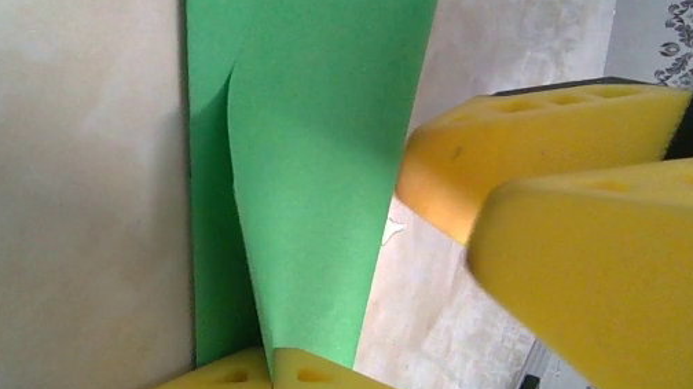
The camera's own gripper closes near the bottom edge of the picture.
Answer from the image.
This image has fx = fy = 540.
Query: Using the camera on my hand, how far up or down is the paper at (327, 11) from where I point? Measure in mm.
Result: 58 mm up
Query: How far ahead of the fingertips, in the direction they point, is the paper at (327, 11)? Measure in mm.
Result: approx. 21 mm
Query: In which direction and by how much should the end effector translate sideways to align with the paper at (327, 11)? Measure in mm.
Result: 9 mm to the right
